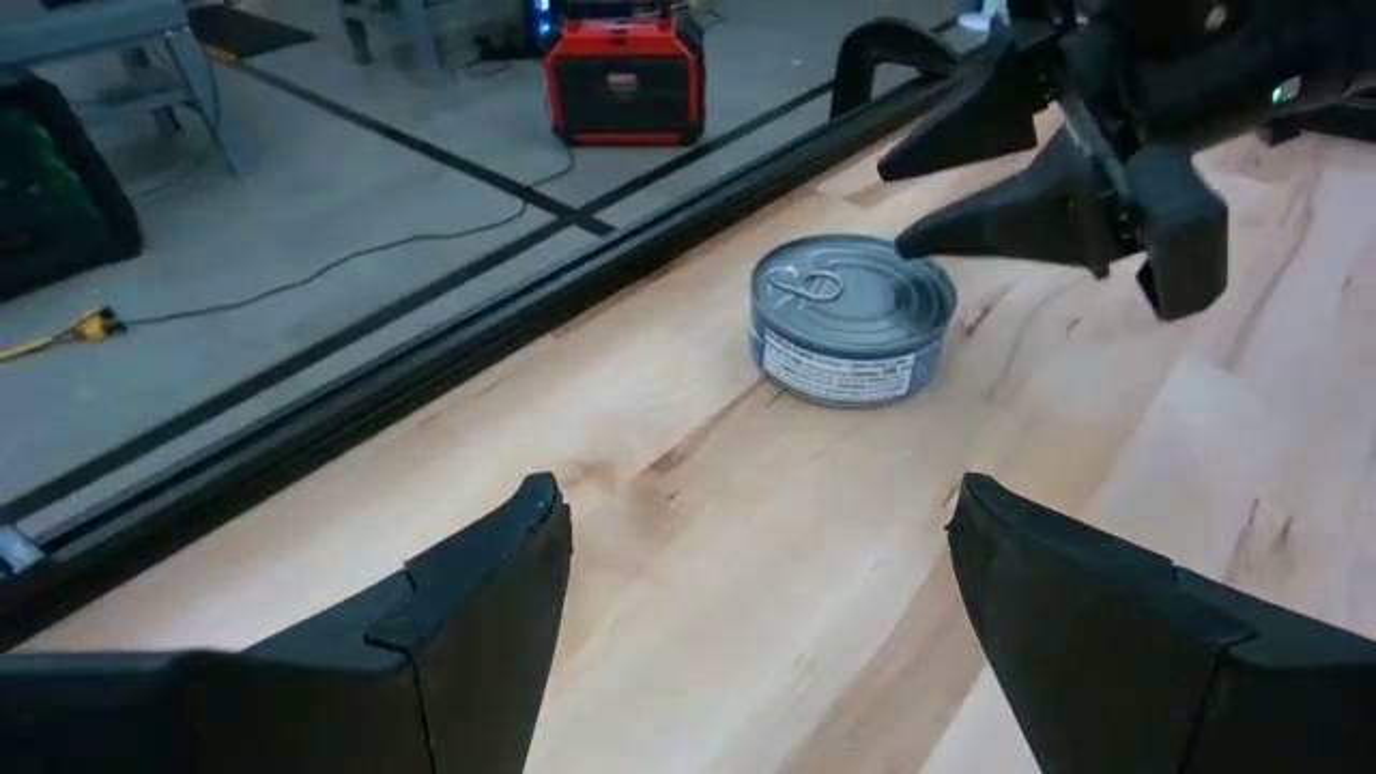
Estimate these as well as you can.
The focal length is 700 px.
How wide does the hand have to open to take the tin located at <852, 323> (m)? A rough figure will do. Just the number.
0.08
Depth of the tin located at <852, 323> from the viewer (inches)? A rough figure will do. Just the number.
11
